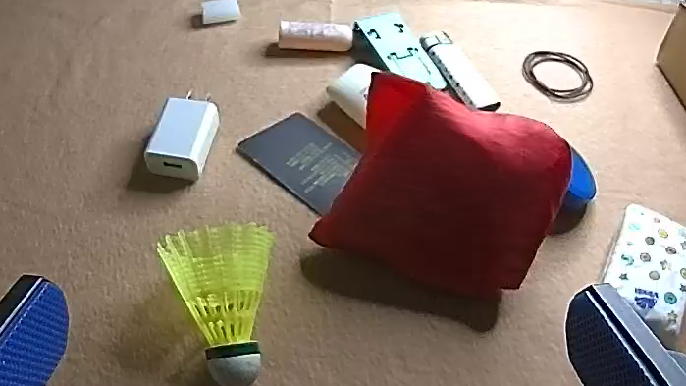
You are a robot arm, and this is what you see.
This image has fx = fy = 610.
Operator: If only the right half of the picture were kept, would the red pouch be cropped out?
Robot: No
Operator: Sharing only one half of the picture, left or right, which half would mostly leave out the red pouch?
Robot: Left
